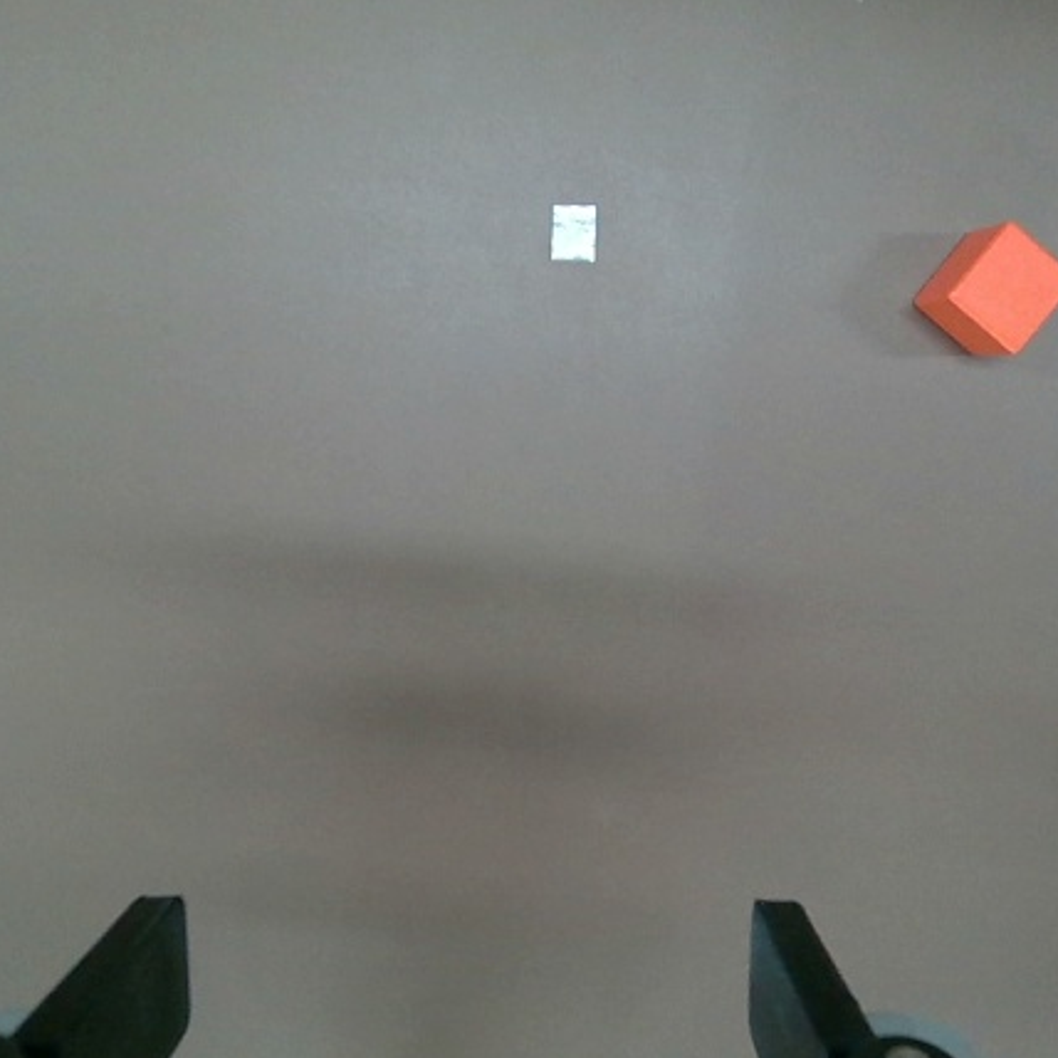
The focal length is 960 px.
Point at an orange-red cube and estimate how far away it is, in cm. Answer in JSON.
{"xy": [999, 283], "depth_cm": 49.3}
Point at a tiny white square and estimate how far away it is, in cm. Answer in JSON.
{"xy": [569, 216], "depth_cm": 52.9}
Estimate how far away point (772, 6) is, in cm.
50.9
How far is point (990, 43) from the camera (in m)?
0.514
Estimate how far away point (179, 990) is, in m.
0.153
